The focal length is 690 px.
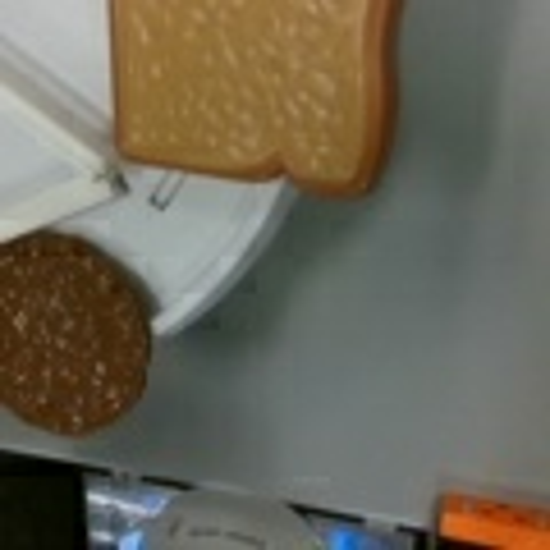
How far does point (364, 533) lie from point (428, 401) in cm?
21.7

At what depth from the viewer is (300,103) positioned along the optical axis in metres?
0.179

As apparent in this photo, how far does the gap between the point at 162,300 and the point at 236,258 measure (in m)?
0.037

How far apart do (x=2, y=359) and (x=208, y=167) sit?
0.114 m

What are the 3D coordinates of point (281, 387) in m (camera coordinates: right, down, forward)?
(-0.008, 0.045, 0.345)

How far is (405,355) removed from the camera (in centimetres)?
32.5

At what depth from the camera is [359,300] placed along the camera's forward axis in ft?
1.054

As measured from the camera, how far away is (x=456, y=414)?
1.082 feet

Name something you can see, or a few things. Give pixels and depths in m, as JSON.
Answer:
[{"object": "toast slice", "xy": [254, 84], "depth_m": 0.183}, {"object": "patty", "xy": [71, 332], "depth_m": 0.241}]

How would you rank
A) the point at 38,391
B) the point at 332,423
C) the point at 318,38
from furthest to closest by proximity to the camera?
1. the point at 332,423
2. the point at 38,391
3. the point at 318,38

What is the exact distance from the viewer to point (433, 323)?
12.49 inches

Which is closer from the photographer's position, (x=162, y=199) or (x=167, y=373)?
(x=162, y=199)

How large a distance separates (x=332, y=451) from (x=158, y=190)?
18.1 centimetres

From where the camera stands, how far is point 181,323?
237mm

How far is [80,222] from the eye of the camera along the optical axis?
23.3 cm

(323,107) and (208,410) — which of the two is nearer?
(323,107)

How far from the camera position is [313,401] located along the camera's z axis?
1.128 ft

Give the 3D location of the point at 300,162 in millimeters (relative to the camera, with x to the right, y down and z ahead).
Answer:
(1, -36, 185)
